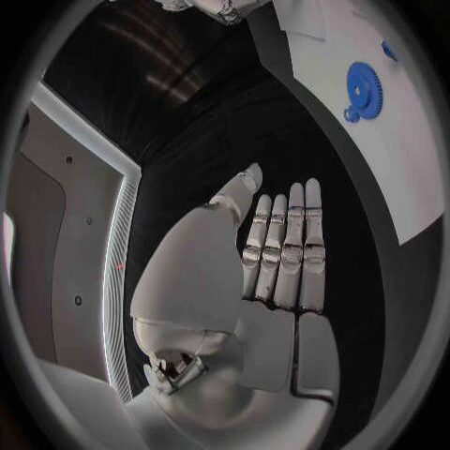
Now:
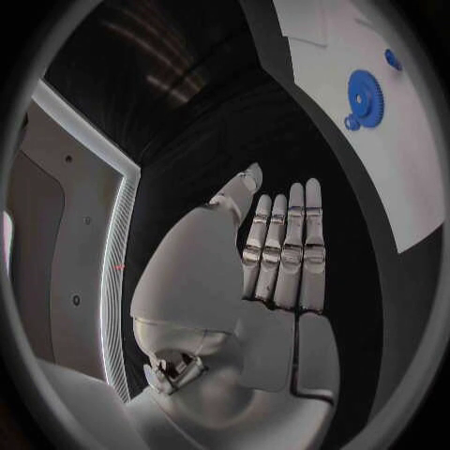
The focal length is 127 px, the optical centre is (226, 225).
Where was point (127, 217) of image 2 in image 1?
[128, 218]
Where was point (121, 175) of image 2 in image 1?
[121, 175]
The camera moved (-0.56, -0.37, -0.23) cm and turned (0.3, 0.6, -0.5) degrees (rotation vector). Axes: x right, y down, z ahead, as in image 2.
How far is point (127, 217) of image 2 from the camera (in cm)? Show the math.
Match in image 1: (128, 218)
Lens distortion: too large to triangulate
Estimated depth: about 126.2 cm
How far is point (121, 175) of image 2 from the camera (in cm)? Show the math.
Match in image 1: (121, 175)
Lens distortion: too large to triangulate
Estimated depth: about 125.6 cm
